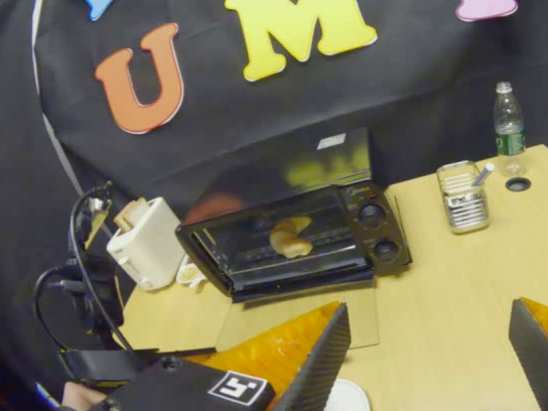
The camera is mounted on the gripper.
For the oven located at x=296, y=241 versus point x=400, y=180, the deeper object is point x=400, y=180.
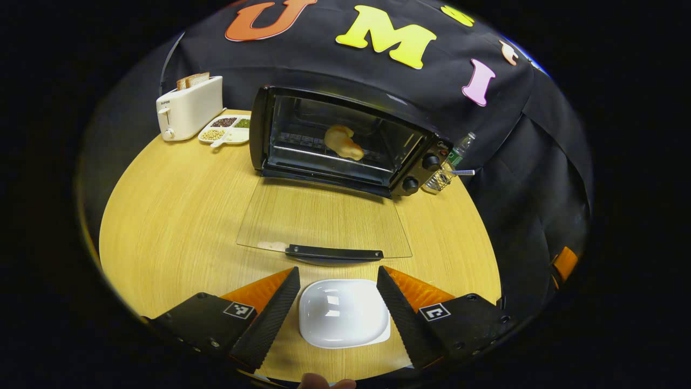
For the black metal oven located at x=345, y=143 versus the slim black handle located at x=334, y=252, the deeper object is the black metal oven.
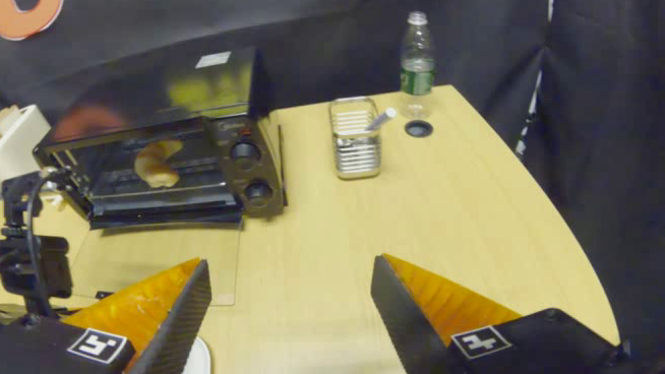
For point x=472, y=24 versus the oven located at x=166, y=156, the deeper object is point x=472, y=24.
